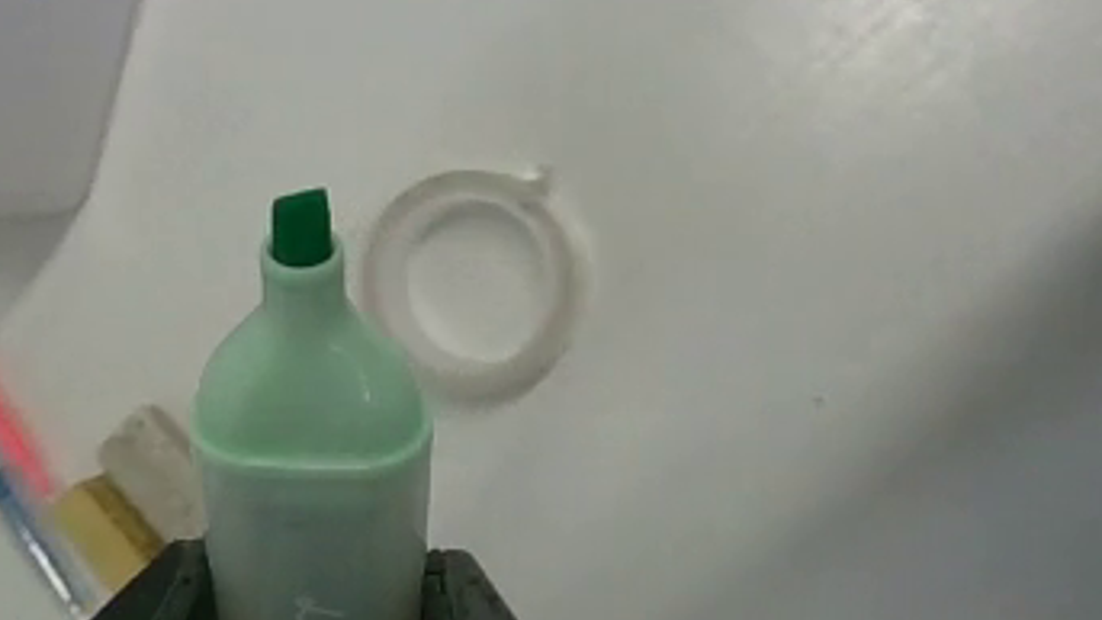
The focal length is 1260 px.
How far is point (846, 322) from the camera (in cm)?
27.6
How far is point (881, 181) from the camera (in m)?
0.271
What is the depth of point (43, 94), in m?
0.295
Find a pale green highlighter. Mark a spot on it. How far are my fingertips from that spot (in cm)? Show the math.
Where the fingertips would meet: pixel (316, 568), depth ~ 14.9 cm
Pale green highlighter: pixel (310, 416), depth ~ 11.9 cm
Forward = object depth - fingertip depth = 11.9 - 14.9 = -3.0 cm
Right of the fingertips ~ 0.1 cm
Down from the fingertips ~ -1.8 cm
Distance = sqrt(forward**2 + right**2 + down**2) = sqrt((-3.0)**2 + 0.1**2 + (-1.8)**2) = 3.5 cm
